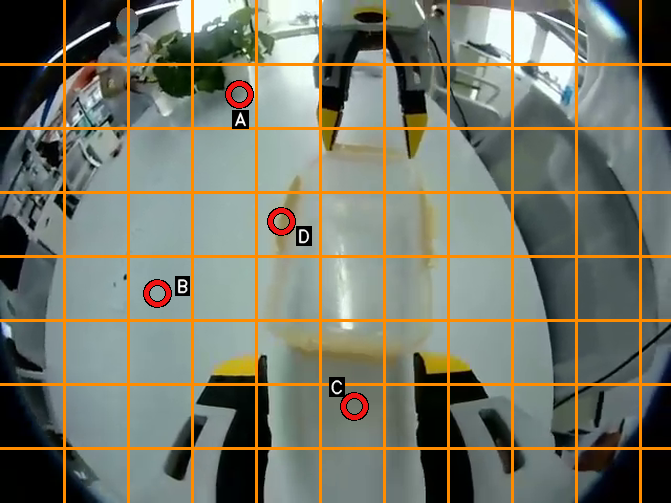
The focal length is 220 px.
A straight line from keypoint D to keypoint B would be 19.2 centimeters long.
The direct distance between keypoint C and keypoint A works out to 70.6 centimeters.
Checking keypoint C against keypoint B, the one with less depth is keypoint C.
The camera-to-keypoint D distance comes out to 25.0 centimeters.
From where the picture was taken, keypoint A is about 45.4 centimeters away.
